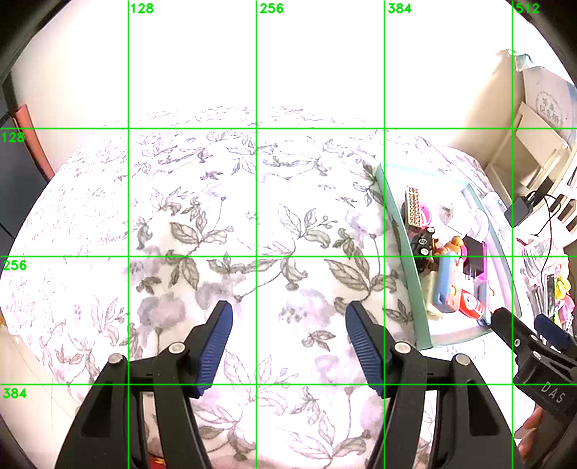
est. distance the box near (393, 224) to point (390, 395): 265 millimeters
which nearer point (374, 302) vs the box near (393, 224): point (374, 302)
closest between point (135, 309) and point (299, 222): point (135, 309)
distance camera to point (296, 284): 243 millimeters
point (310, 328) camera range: 218 millimeters
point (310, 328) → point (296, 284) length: 52 millimeters
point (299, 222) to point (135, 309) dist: 236 millimeters
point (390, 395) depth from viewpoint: 61 millimeters
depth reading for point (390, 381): 61 millimeters
